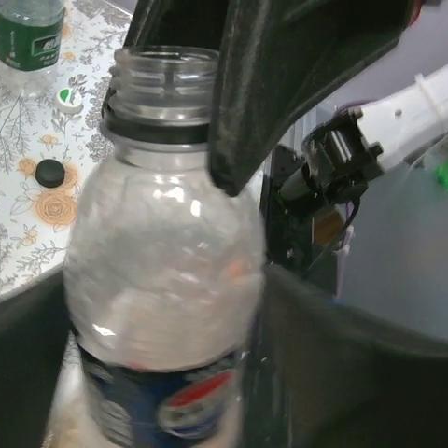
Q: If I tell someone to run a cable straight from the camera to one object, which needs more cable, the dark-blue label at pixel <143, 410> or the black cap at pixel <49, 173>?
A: the black cap
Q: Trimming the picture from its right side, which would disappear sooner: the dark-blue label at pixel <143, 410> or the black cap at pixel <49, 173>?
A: the dark-blue label
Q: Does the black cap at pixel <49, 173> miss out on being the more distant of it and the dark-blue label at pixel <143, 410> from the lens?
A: no
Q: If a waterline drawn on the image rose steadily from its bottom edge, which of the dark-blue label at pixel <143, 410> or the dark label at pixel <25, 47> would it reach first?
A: the dark-blue label
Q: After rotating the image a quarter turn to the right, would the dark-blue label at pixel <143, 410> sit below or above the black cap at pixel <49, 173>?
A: below
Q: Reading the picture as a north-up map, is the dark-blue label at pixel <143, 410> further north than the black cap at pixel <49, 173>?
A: no
